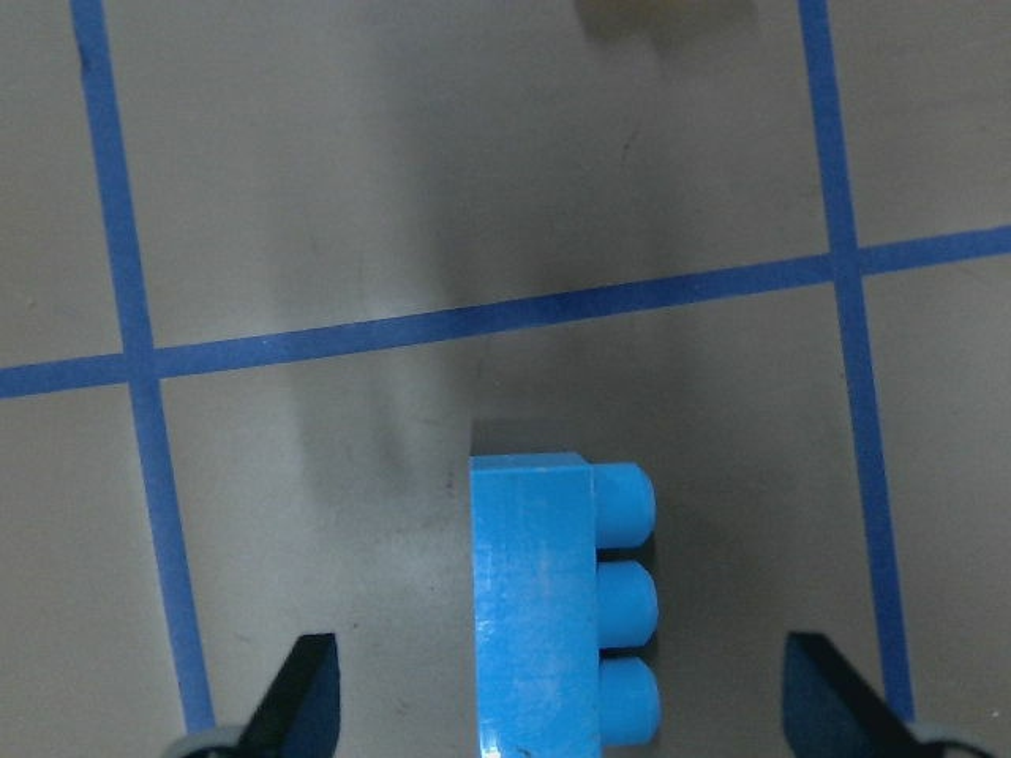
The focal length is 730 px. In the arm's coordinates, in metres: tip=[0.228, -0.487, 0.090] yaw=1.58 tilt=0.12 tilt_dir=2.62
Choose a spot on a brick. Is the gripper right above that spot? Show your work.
Brick: pixel (553, 607)
Where the gripper would land: (541, 575)
Offset right in the picture ≈ 0.003 m
Offset up in the picture ≈ -0.010 m
Picture right, in the arm's axes = (cos(yaw), sin(yaw)) = (cos(1.58), sin(1.58)) = (-0.009, 1.000)
Picture up, in the arm's axes = (-sin(yaw), cos(yaw)) = (-1.000, -0.009)
Move = offset right × picture right + offset up × picture up = 0.003 × (-0.009, 1.000) + (-0.010) × (-1.000, -0.009) = (0.010, 0.003) m
Goal = tip + move = (0.228, -0.487) + (0.010, 0.003) = (0.238, -0.484) m
Length of the move = √(0.010² + 0.003²) = 0.010 m
Lined up (within 0.02 m)? 0.010 < 0.02, so yes
